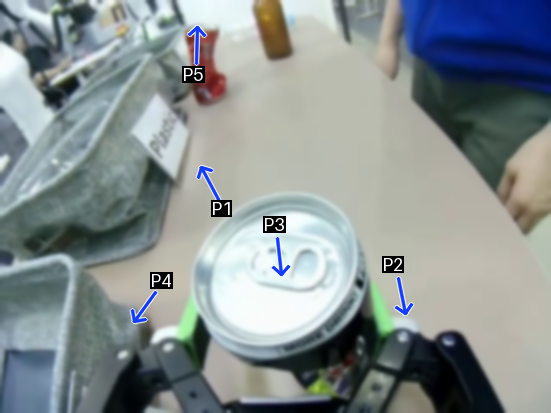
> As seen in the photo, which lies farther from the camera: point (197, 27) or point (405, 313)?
Point (197, 27)
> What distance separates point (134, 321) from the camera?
203 millimeters
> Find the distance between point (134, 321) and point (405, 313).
192 millimeters
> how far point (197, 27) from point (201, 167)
233 millimeters
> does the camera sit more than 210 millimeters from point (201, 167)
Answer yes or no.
Yes
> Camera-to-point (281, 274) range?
93 millimeters
